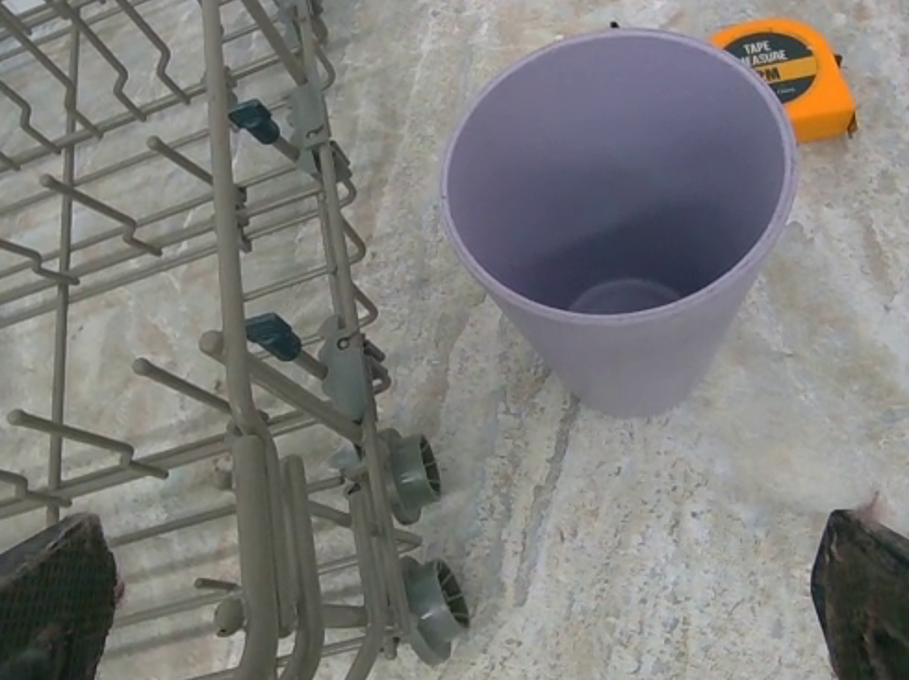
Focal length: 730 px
To get the opaque lavender tumbler farther from the gripper, should someone slide it right or left in the camera image?

right

Suppose a fan blew on the opaque lavender tumbler from the side that faces the centre of the picture. Which way would it get pushed, left or right?

right

To push the dish rack at <8, 184> off the nearer of the photo's left and right edges, which side of it do I poke, left or right?

right

